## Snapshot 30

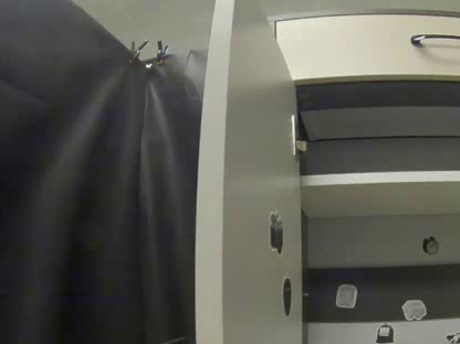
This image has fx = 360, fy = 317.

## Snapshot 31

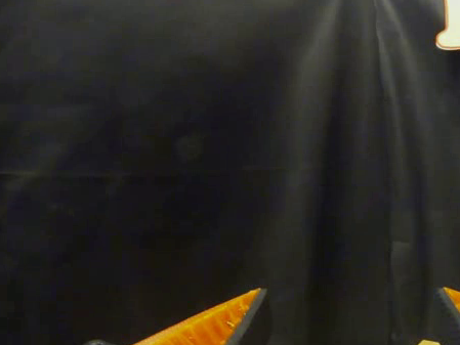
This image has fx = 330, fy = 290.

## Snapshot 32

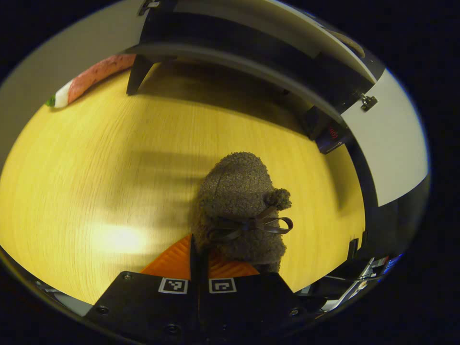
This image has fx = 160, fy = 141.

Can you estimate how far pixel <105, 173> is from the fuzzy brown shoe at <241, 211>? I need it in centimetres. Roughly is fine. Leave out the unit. 19
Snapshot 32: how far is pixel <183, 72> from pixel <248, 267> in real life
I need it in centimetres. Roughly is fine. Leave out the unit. 50
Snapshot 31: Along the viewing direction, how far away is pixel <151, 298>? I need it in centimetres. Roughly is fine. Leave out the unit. 42
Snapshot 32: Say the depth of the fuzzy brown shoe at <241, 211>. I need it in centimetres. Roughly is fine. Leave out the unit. 13
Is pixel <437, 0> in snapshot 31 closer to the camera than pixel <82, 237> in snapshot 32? nope
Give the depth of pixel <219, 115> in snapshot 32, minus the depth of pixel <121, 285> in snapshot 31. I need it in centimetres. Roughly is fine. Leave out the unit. -9
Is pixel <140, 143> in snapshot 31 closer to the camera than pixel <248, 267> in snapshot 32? nope
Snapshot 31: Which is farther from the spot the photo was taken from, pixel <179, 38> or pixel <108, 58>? pixel <179, 38>
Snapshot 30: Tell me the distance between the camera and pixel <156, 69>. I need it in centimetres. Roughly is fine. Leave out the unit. 104
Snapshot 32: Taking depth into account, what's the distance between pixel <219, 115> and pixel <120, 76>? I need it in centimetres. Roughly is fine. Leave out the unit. 30
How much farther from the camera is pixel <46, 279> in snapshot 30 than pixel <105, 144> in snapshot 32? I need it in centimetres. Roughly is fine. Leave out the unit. 40
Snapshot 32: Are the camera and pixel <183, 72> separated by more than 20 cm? yep
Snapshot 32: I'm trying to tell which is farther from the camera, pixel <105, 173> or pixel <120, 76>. pixel <120, 76>
